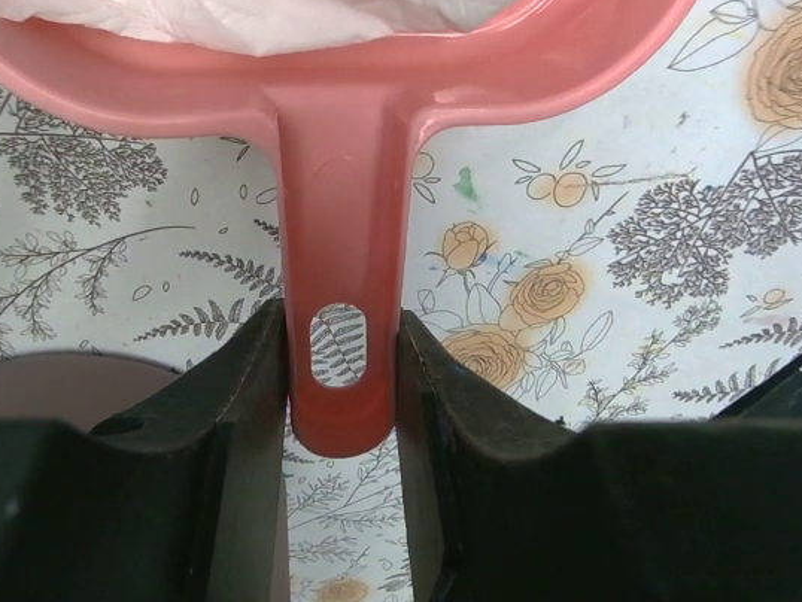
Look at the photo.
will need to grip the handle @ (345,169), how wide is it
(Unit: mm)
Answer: Approx. 24 millimetres
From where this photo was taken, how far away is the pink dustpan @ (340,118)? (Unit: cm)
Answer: Approx. 11.0 centimetres
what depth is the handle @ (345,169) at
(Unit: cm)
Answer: Approx. 11.3 centimetres
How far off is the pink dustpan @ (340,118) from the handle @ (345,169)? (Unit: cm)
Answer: Approx. 1.0 centimetres
